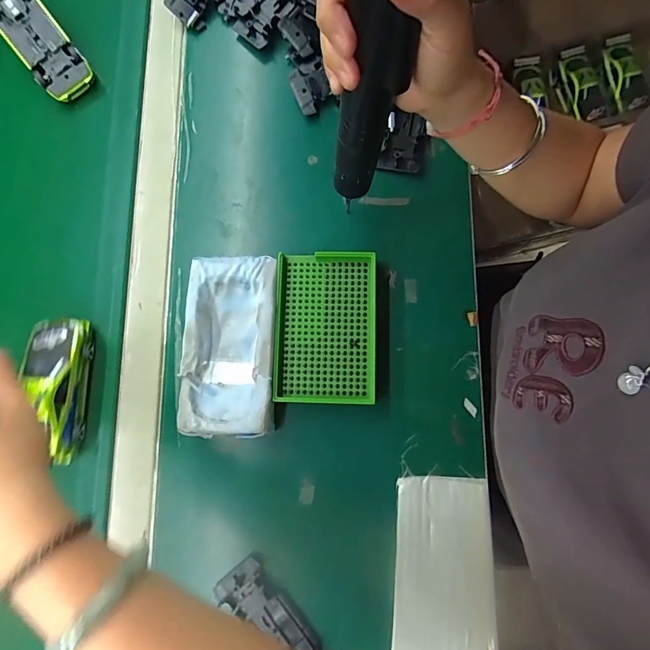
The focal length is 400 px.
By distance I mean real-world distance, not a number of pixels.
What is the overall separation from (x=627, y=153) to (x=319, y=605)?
446mm

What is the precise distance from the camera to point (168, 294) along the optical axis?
0.403 metres

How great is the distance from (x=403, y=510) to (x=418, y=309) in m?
0.181

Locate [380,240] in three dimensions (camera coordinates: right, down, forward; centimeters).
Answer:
(5.4, -8.3, 39.2)

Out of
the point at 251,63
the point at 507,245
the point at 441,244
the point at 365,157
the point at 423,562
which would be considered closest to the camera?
the point at 365,157

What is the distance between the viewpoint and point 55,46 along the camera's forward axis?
1.388 ft

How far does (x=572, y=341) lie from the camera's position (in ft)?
0.818

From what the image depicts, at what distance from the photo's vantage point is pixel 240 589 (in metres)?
0.345

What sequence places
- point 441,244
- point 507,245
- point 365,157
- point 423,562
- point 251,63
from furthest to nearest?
point 507,245 > point 251,63 > point 441,244 > point 423,562 > point 365,157

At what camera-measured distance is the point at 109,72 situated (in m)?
0.468

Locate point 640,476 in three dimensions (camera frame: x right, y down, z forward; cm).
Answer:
(14.9, 7.2, 19.0)

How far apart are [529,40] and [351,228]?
0.709 m

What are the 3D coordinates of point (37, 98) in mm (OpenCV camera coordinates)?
(-333, -262, 464)

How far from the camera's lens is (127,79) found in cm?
45.7

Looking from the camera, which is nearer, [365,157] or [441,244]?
[365,157]

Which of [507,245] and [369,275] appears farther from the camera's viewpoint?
[507,245]

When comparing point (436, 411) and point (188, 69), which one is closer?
point (436, 411)

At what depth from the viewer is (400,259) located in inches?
15.23

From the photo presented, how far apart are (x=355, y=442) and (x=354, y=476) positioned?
3.3 cm

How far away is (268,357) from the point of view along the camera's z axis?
35.3cm

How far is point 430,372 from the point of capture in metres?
0.373

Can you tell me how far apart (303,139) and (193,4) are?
0.651 ft

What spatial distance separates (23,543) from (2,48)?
1.692 feet
